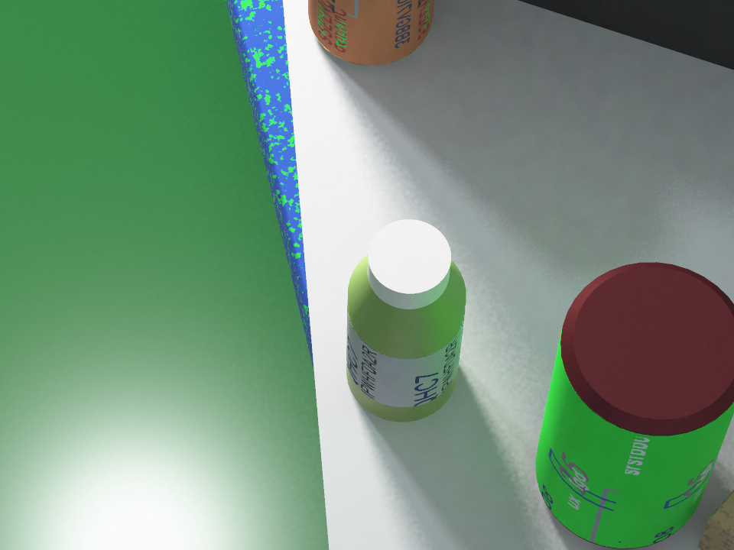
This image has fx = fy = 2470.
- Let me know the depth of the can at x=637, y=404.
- approx. 84.2 cm
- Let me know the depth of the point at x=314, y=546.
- approx. 180.5 cm
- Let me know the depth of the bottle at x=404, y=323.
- approx. 90.0 cm
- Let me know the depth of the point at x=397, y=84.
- approx. 103.8 cm
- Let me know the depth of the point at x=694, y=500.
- approx. 92.7 cm
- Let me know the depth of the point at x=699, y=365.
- approx. 84.9 cm
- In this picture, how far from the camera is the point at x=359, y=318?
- approx. 91.0 cm
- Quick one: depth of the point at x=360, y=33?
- approx. 101.5 cm
